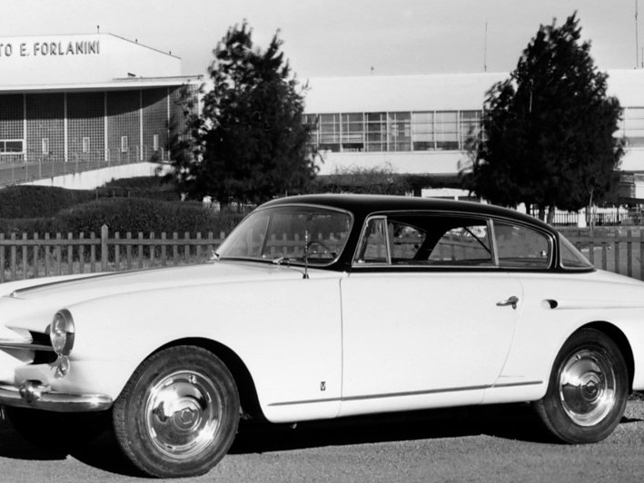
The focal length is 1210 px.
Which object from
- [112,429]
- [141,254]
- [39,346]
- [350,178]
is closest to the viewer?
[39,346]

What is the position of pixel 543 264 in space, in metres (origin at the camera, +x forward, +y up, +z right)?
(7.78, -0.15, 1.43)

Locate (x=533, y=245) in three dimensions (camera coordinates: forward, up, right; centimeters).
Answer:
(781, -3, 137)

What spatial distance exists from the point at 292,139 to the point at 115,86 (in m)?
43.9

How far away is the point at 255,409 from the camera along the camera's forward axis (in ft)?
21.9

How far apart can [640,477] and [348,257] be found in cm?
205

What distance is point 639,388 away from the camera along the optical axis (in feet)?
25.6

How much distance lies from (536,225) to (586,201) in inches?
1313

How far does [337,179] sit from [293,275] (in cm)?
5616

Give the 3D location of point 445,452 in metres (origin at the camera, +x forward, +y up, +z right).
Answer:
(7.41, -1.30, 0.76)

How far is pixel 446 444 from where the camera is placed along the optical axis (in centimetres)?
769

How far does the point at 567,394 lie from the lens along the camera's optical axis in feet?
25.1

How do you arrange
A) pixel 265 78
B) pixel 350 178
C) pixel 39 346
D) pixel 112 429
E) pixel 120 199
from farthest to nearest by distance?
pixel 350 178
pixel 265 78
pixel 120 199
pixel 112 429
pixel 39 346

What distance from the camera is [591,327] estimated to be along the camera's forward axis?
304 inches

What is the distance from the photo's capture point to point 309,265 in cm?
702

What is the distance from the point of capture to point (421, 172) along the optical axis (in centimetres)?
6813

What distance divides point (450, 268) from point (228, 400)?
5.48 feet

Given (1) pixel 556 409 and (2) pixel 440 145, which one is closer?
(1) pixel 556 409

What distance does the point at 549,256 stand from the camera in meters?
7.84

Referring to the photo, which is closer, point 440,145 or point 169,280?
point 169,280

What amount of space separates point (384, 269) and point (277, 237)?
83cm

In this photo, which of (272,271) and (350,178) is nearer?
(272,271)

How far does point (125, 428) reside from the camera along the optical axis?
6.32m
